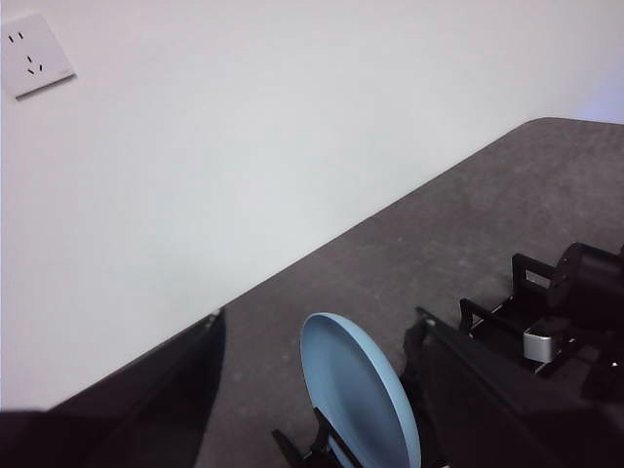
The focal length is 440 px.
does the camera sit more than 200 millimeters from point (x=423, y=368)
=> No.
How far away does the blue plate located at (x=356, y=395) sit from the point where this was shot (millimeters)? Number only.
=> 492
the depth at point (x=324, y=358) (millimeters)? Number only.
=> 525
